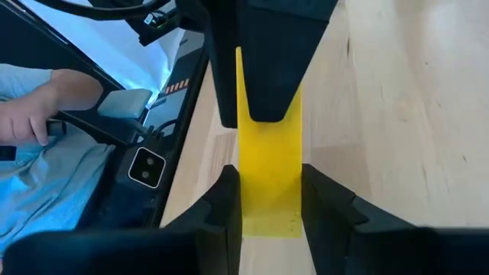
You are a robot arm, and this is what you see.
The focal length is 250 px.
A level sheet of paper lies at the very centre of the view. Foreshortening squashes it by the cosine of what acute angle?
46 degrees
